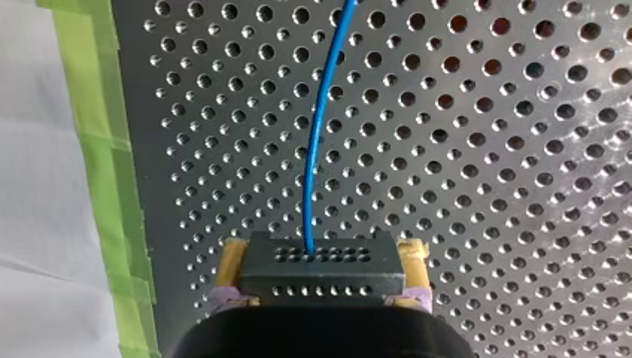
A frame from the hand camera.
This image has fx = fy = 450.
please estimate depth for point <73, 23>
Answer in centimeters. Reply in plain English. That's 26.9 centimeters.
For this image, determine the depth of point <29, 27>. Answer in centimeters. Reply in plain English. Its depth is about 27.9 centimeters.
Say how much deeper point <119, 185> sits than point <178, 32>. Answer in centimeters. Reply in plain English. by 6.9 centimeters
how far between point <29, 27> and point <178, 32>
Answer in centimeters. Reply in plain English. Looks like 10.3 centimeters.
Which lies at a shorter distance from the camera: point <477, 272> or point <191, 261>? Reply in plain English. Point <477, 272>, I think.
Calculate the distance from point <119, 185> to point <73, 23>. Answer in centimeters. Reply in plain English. Just about 11.2 centimeters.
